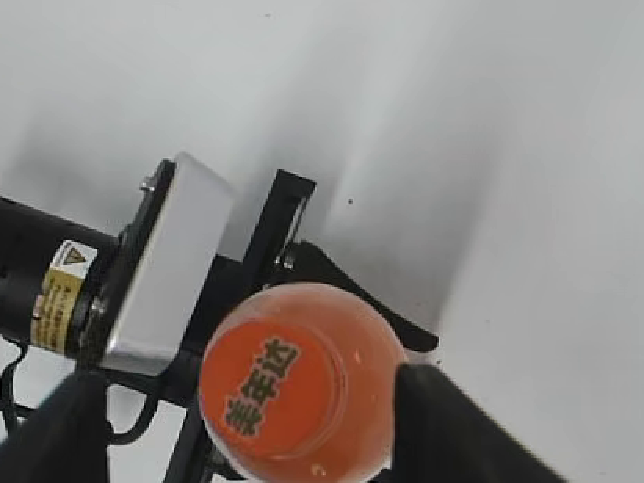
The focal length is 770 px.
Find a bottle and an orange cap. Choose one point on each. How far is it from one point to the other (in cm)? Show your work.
Bottle: pixel (303, 361), depth ~ 16.5 cm
Orange cap: pixel (271, 372), depth ~ 16.5 cm
Gap in the image plane ~ 0.7 cm
Depth gap = 16.5 - 16.5 = 0.0 cm
Straight-line distance = sqrt(gap in the image plane**2 + depth gap**2) = sqrt(0.7**2 + 0.0**2) = 0.7 cm
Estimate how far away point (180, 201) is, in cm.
24.9
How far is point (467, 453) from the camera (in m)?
0.09
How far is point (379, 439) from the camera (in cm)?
18.9
